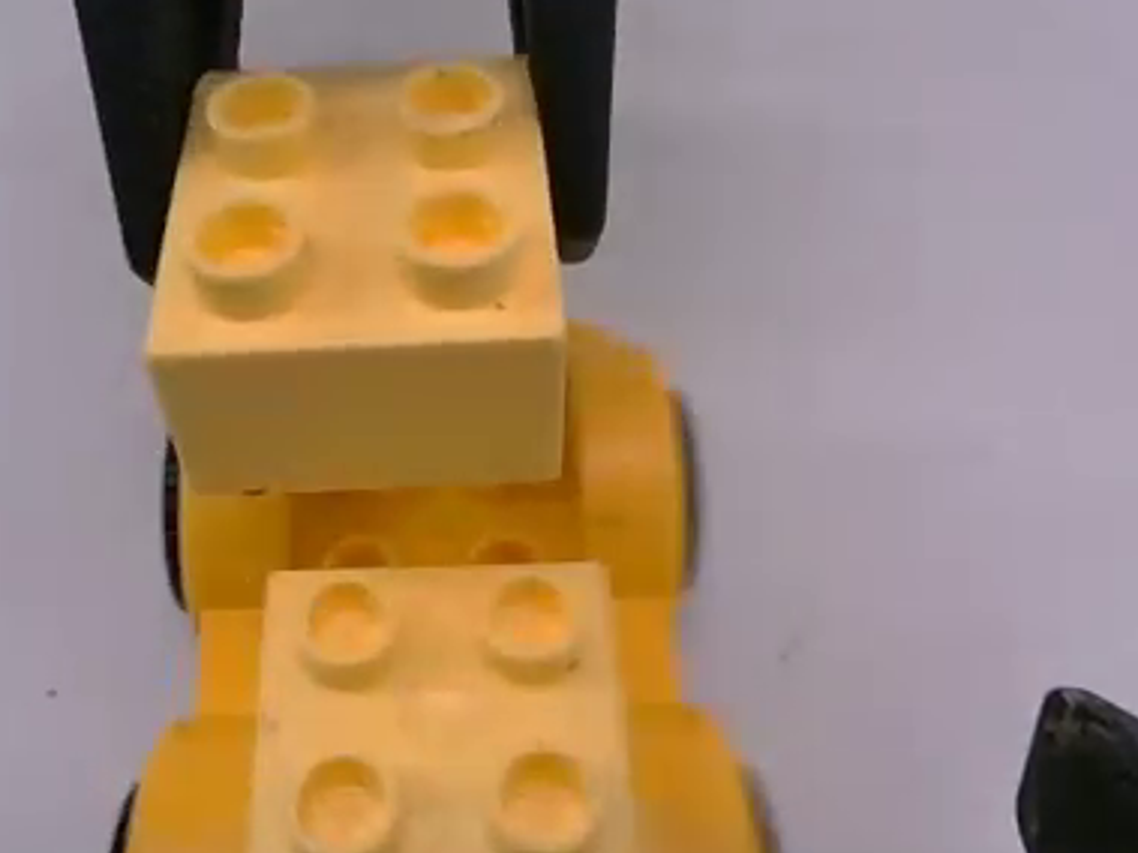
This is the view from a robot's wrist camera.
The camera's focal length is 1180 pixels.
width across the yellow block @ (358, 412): 3.2 centimetres.
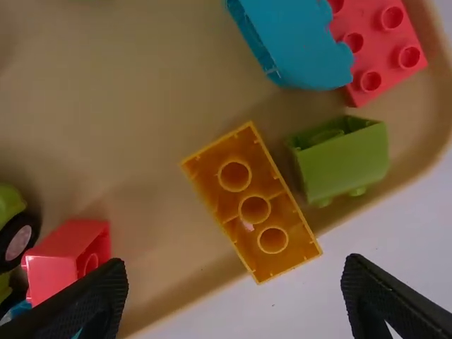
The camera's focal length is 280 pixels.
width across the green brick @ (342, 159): 3.3 centimetres.
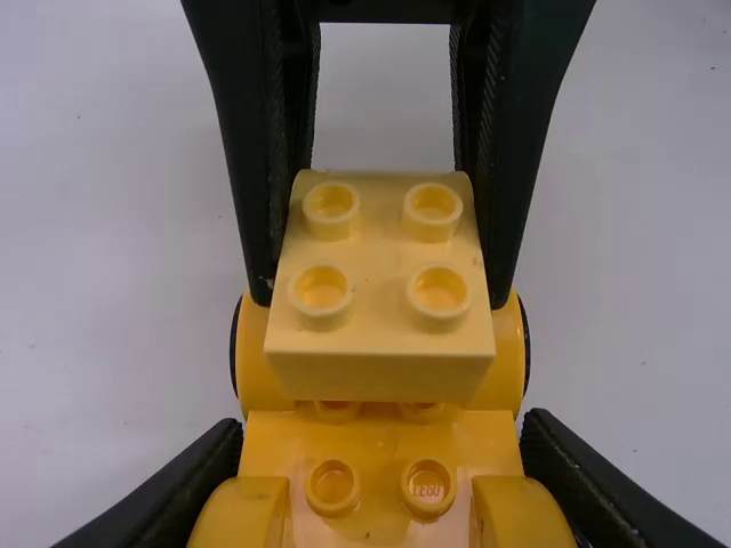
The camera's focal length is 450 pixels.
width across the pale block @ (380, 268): 3.3 centimetres.
